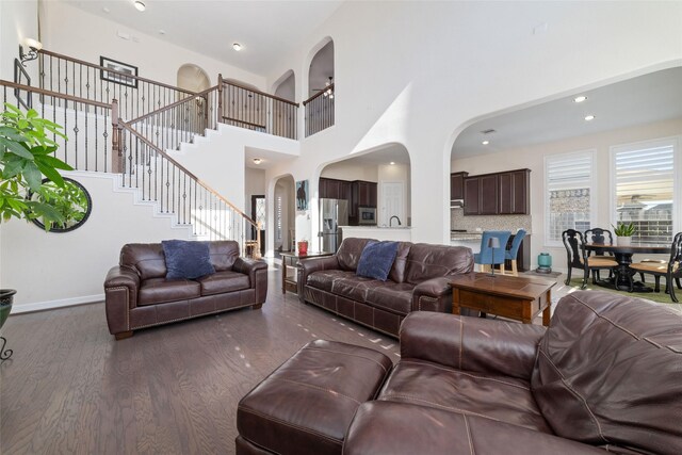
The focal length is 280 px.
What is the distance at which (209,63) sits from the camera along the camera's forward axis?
25.6ft

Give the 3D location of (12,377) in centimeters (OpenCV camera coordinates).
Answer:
(-243, 111, 208)

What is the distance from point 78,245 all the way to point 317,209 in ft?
14.0

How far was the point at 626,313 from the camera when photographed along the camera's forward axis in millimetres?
1004

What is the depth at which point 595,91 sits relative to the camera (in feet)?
12.6

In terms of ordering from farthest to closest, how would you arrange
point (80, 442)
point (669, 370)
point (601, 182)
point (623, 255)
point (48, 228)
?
point (601, 182), point (623, 255), point (48, 228), point (80, 442), point (669, 370)

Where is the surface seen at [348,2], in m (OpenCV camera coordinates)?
(0.17, -4.67, 5.84)

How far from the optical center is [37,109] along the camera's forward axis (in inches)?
184

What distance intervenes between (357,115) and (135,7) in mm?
5257

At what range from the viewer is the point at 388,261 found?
11.0 ft

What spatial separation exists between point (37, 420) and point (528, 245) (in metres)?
8.02

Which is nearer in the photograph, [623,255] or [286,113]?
[623,255]

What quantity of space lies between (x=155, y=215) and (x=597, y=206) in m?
8.42

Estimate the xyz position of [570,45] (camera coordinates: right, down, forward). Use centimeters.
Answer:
(242, -192, 297)

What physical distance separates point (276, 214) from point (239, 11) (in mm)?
5605

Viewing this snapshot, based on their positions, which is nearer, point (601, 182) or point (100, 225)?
point (100, 225)

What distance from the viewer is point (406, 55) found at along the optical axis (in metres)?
4.66

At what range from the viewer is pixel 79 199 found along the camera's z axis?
2.97 meters

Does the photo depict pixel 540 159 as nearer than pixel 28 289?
No

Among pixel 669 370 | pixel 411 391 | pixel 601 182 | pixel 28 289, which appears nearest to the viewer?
pixel 669 370

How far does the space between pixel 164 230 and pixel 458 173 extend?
7014 millimetres

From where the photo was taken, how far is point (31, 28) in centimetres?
477

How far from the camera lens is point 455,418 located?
781mm
